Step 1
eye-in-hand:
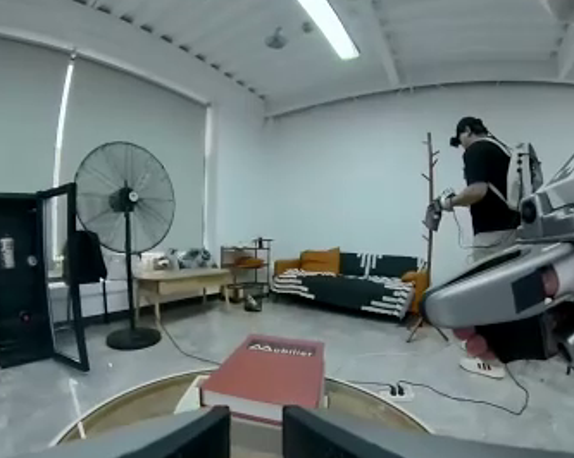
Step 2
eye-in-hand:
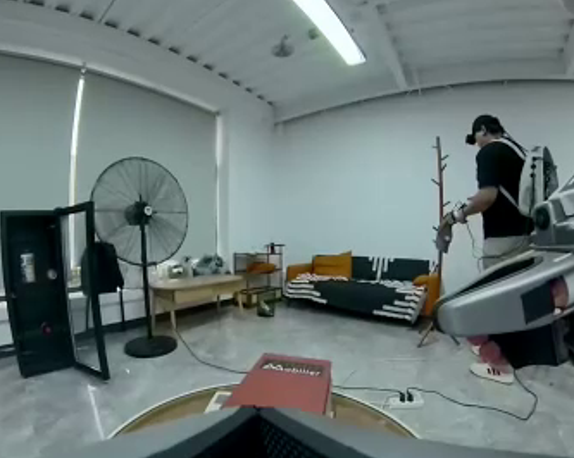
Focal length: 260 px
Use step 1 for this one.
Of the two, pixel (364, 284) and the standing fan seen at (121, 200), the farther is pixel (364, 284).
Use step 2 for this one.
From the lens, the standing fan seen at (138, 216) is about 1.6 metres away.
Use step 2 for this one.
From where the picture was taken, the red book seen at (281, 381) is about 0.5 metres away.
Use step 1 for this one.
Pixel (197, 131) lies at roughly 3.2 metres from the camera.
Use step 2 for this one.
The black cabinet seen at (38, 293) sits 1.2 metres from the camera.
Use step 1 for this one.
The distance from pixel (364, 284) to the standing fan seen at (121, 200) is 2.3 metres.
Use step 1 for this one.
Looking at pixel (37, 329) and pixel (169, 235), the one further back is pixel (169, 235).
